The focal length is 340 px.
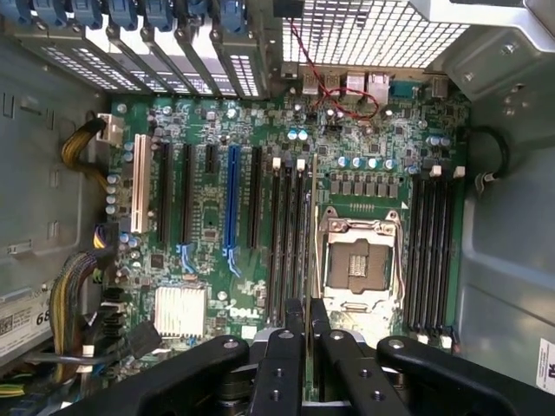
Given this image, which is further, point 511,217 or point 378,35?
point 511,217

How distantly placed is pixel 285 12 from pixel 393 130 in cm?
16.7

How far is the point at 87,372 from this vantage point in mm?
265

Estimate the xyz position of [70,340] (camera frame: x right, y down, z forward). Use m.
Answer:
(-0.146, 0.091, 0.238)

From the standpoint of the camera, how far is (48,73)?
0.780 feet

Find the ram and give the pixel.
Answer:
[310,252]

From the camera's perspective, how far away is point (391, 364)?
0.327 ft

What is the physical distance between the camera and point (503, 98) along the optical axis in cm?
23.7

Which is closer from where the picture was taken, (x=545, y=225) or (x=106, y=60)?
(x=545, y=225)

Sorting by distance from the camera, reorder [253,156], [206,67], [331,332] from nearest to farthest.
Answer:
[331,332] < [206,67] < [253,156]

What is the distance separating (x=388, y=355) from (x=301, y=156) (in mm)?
225

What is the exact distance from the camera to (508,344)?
23.5cm

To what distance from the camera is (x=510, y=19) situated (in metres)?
0.168

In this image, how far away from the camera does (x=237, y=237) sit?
310mm

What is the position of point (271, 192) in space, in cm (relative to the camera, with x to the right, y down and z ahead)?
(-0.4, -1.7, 30.5)

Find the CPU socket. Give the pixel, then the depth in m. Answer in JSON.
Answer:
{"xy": [359, 264], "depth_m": 0.306}

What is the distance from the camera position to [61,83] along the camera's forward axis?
251mm

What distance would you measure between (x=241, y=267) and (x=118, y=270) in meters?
0.109

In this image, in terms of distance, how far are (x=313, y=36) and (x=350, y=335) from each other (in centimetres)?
18.8
